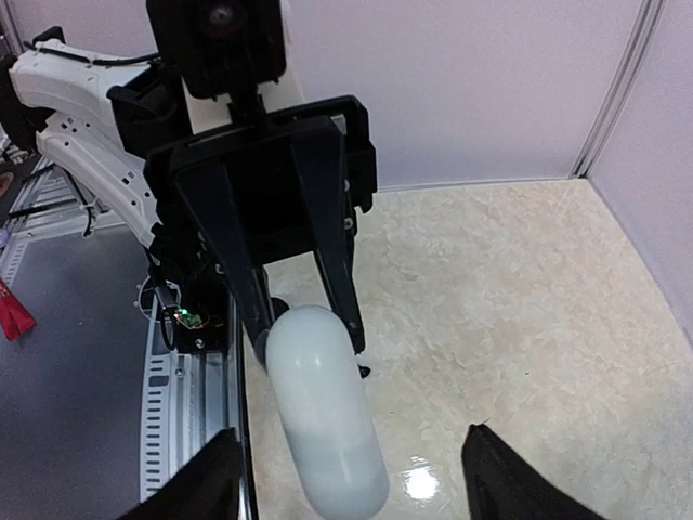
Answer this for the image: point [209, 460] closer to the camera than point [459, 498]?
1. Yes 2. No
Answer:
1. Yes
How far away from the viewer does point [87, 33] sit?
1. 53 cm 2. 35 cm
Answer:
2. 35 cm
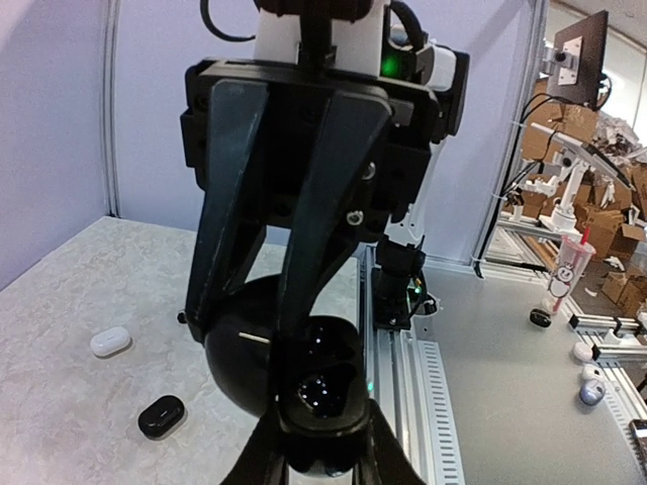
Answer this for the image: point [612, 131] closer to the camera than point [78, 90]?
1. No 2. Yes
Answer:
1. No
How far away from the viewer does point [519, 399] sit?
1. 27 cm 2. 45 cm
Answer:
2. 45 cm
